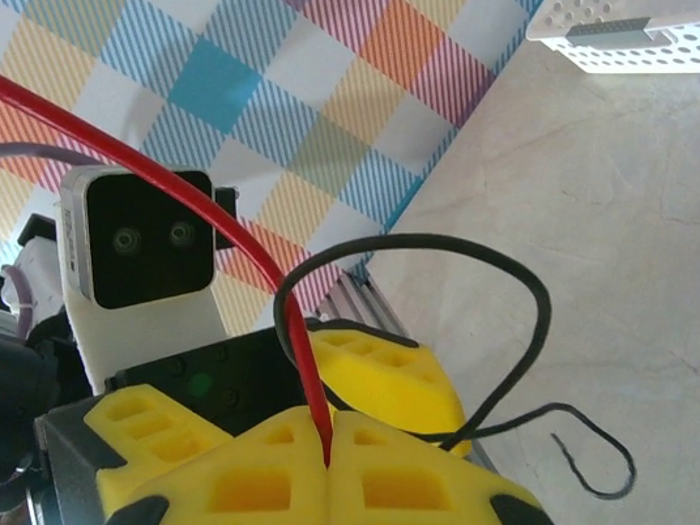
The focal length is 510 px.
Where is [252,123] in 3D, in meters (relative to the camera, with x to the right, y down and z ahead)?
(-0.126, -0.180, 0.651)

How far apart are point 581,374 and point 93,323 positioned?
347 millimetres

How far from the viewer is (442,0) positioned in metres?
0.653

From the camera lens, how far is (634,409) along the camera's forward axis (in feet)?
1.146

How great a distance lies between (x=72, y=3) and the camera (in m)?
0.542

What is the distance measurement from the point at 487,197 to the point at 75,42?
0.500 m

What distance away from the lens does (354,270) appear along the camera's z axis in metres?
0.780

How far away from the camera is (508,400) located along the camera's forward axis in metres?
0.434

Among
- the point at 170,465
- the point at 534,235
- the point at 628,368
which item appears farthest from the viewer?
the point at 534,235

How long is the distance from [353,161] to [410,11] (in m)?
0.204

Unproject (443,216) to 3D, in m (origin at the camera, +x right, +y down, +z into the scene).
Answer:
(0.112, -0.056, 0.627)

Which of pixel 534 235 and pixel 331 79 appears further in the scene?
pixel 331 79

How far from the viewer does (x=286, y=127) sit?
66.5cm

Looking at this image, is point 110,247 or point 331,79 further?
point 331,79

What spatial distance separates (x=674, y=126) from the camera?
0.416m

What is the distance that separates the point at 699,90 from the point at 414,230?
33.3 cm

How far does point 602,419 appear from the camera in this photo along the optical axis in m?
0.363
